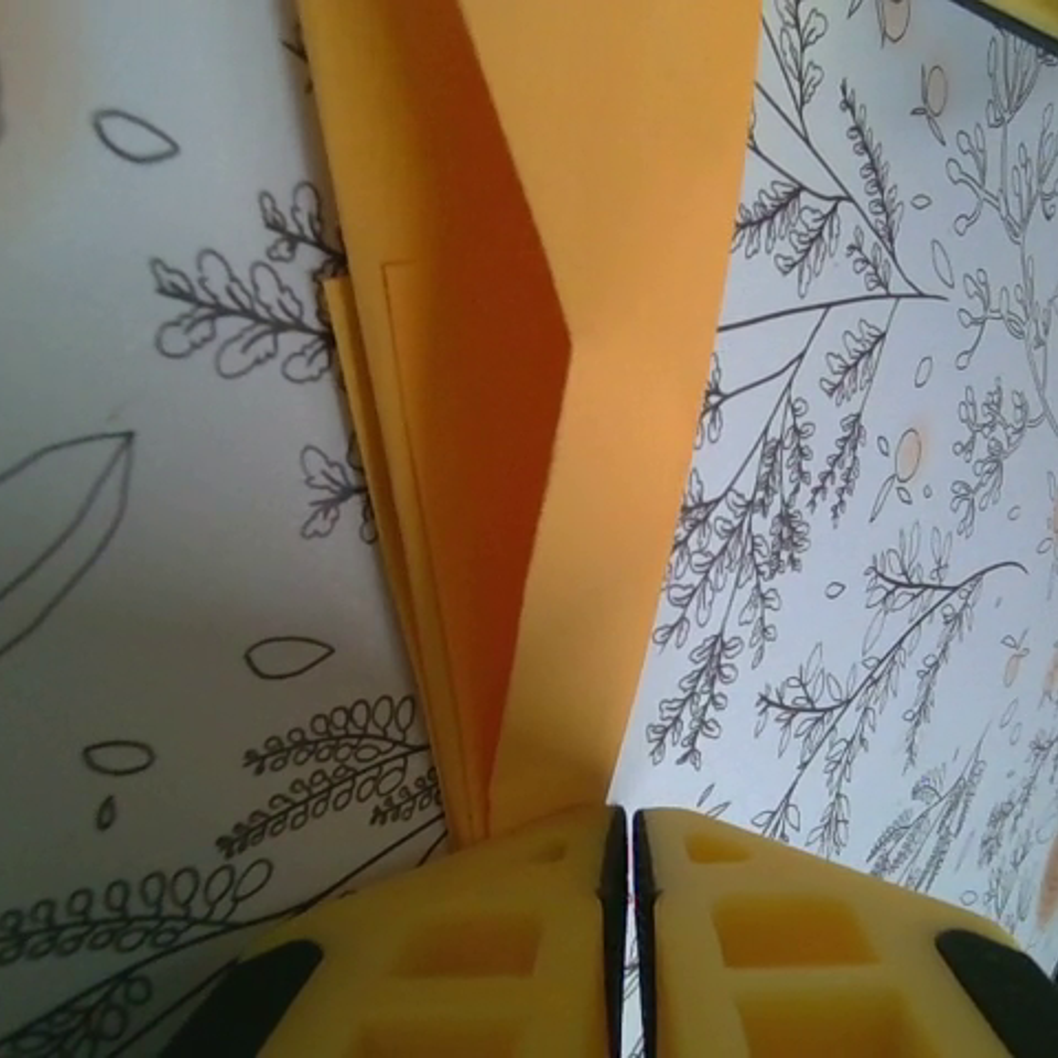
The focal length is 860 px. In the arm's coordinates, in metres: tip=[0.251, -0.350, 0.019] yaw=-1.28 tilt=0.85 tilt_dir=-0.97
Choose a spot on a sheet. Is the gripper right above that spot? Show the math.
Sheet: pixel (583, 331)
Where the gripper would land: (592, 826)
Gap right in the image ≈ -0.013 m
Gap up in the image ≈ 0.054 m
Image right, in the arm's axes = (cos(yaw), sin(yaw)) = (cos(-1.28), sin(-1.28)) = (0.287, -0.958)
Image up, in the arm's axes = (-sin(yaw), cos(yaw)) = (0.958, 0.287)
Move = gap right × image right + gap up × image up = -0.013 × (0.287, -0.958) + 0.054 × (0.958, 0.287) = (0.048, 0.028) m
Goal = tip + move = (0.251, -0.350) + (0.048, 0.028) = (0.299, -0.322) m
Distance to move = √(0.048² + 0.028²) = 0.056 m
Lined up (within 0.02 m)? 0.056 ≥ 0.02, so no
